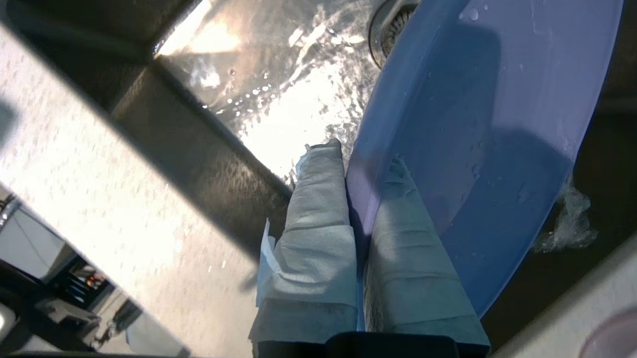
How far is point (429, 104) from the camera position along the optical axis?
16.3 centimetres

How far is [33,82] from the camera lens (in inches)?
11.16

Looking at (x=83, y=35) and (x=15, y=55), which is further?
(x=83, y=35)

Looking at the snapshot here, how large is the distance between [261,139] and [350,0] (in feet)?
0.728

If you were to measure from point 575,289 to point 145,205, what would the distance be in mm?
378

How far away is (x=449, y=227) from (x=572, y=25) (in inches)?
4.80

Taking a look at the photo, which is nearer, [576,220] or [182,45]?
[576,220]

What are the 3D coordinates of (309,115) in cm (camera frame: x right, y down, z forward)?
(-1.2, -9.0, 51.8)

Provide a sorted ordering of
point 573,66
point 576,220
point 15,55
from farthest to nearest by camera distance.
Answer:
1. point 576,220
2. point 15,55
3. point 573,66

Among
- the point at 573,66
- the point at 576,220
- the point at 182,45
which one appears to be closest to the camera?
the point at 573,66

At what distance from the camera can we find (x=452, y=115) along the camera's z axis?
0.179m

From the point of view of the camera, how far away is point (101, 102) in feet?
1.018

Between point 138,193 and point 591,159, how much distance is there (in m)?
0.465

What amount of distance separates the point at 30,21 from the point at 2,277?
0.313 meters

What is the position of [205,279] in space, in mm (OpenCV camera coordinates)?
(-94, 84, 309)

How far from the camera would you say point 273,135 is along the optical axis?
51.8 cm

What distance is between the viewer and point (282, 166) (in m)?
0.522

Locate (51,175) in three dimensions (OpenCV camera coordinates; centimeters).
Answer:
(-21.7, -0.3, 29.6)

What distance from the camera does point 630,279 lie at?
0.313 m

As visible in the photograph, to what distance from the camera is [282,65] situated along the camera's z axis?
0.510 meters

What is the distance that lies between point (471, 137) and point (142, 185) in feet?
0.809

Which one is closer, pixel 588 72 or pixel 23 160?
pixel 588 72

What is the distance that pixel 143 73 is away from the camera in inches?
17.94
